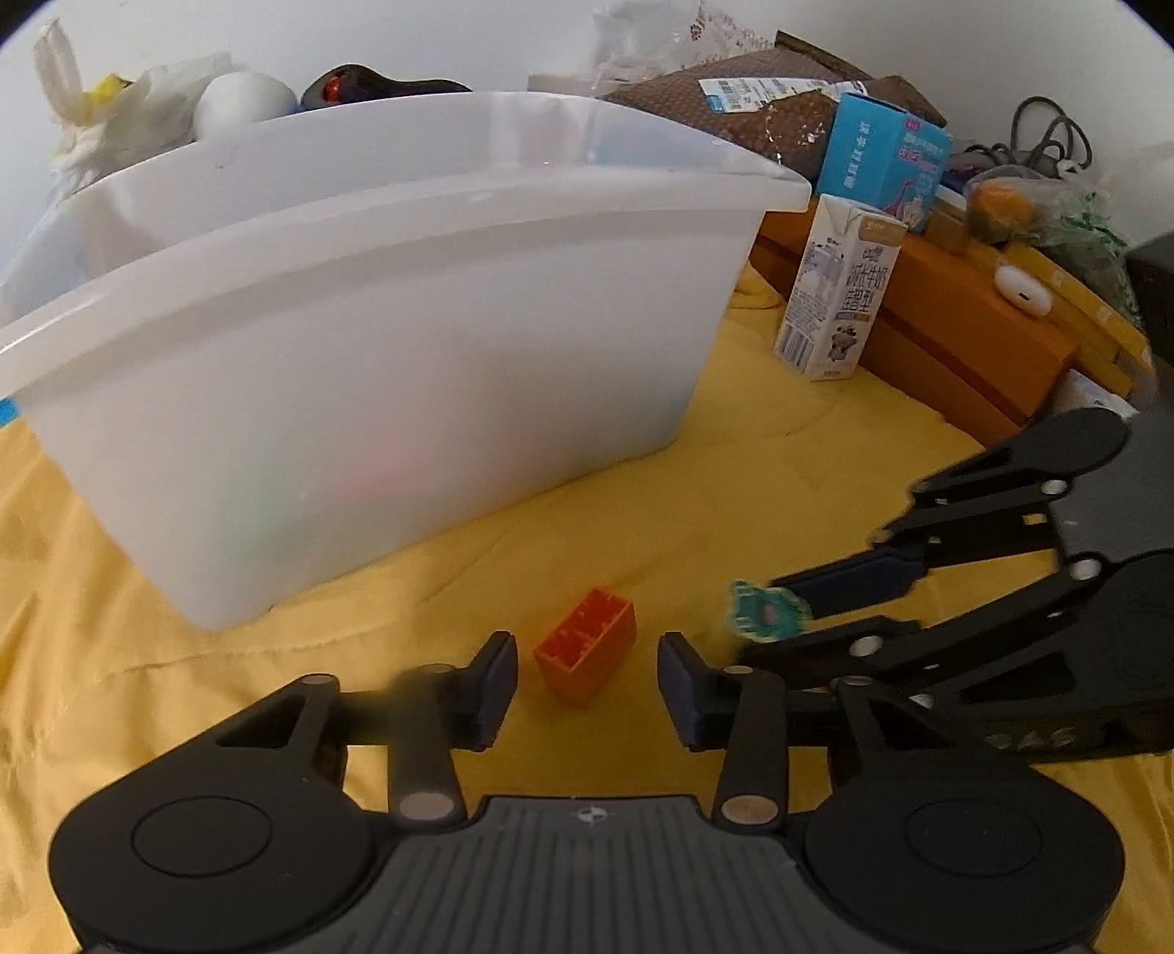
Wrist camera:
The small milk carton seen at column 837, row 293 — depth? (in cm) 28.1
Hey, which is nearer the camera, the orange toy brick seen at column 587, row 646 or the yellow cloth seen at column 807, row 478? orange toy brick
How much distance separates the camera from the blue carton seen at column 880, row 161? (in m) 0.292
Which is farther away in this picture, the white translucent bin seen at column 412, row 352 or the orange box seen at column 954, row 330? orange box
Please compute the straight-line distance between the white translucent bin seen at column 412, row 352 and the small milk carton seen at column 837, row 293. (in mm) 260
